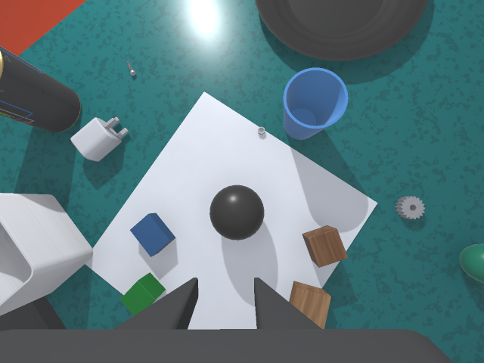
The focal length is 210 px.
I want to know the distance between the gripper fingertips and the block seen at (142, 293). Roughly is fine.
21 cm
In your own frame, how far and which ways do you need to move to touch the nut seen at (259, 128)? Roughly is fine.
3 cm to the right, 11 cm up, 20 cm forward
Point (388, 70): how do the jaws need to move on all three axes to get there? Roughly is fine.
21 cm to the right, 20 cm up, 21 cm forward
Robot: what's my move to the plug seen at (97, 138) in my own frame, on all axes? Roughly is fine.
19 cm to the left, 10 cm up, 19 cm forward
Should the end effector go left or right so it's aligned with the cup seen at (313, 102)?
Right
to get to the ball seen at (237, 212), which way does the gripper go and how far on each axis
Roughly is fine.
0 cm to the right, 1 cm up, 12 cm forward
